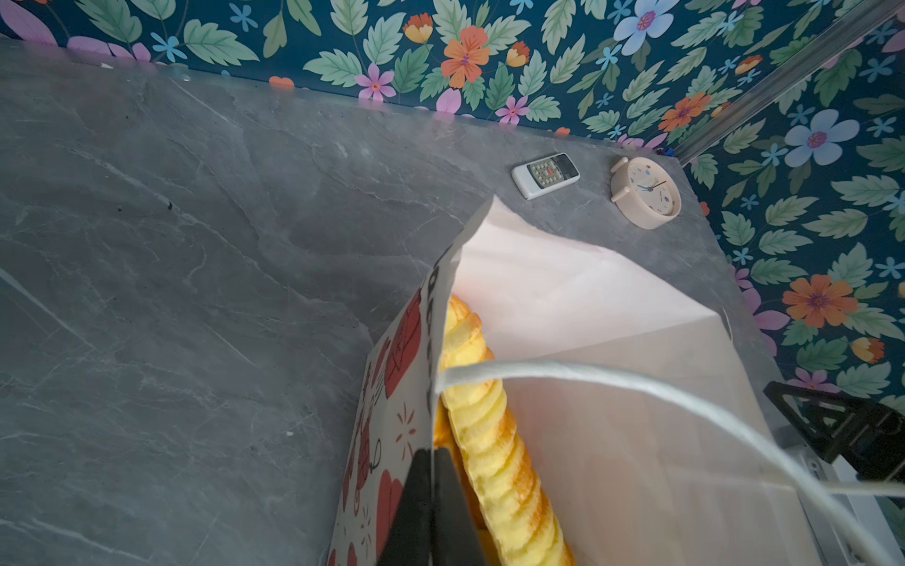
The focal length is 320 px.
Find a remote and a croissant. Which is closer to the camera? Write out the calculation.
Remote: pixel (548, 173), depth ≈ 51.9 cm
Croissant: pixel (510, 508), depth ≈ 12.9 cm
Comparison: 12.9 < 51.9
Closer: croissant
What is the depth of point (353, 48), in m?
0.427
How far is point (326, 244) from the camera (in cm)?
37.0
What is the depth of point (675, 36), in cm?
49.2
